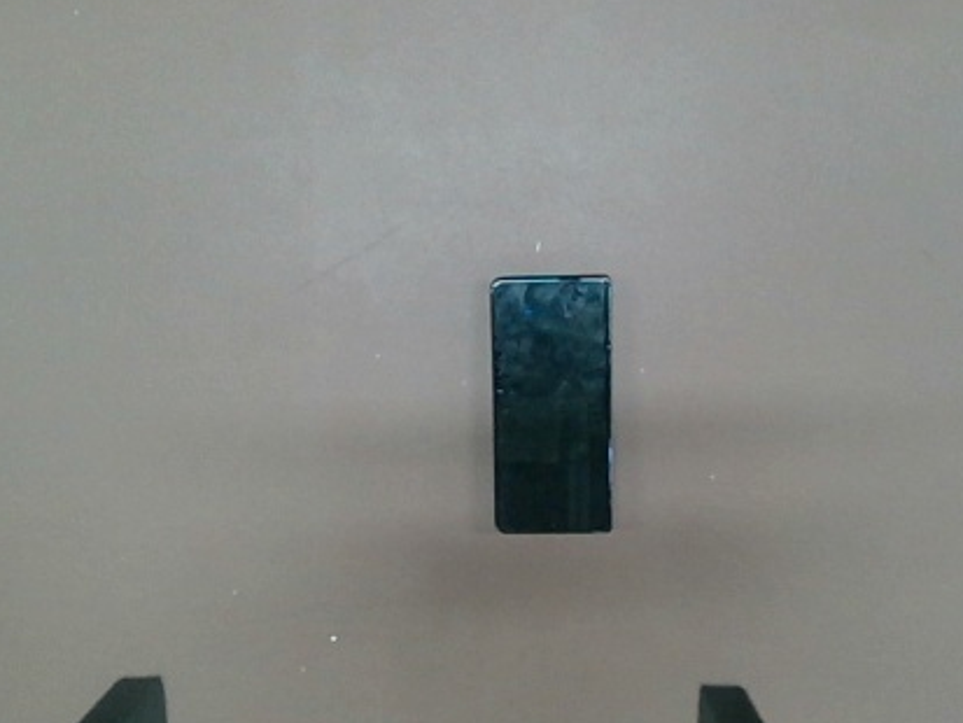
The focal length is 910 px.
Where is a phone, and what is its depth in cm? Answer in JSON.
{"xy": [549, 320], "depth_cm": 54.5}
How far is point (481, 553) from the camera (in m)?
0.568
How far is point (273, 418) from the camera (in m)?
0.560
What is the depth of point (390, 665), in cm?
57.7
